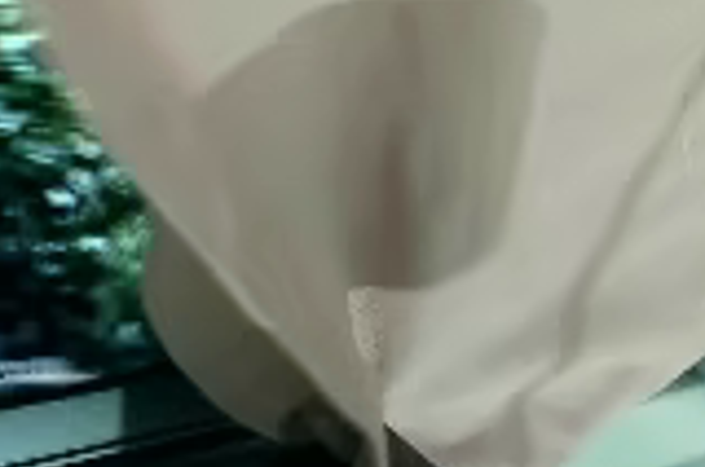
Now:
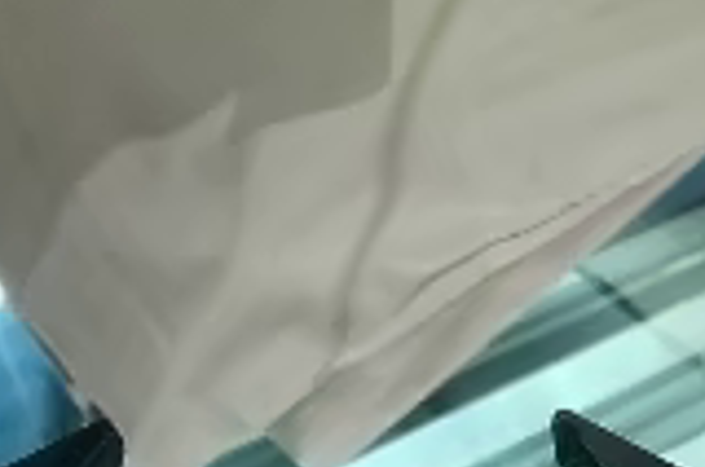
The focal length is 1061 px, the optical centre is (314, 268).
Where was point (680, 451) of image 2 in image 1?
out of view
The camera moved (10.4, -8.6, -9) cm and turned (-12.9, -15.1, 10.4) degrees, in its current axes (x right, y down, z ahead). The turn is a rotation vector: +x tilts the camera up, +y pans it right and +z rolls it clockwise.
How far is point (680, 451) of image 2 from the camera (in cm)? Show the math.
In image 1: out of view, so can't triangulate
Estimated depth ≈ 35.3 cm
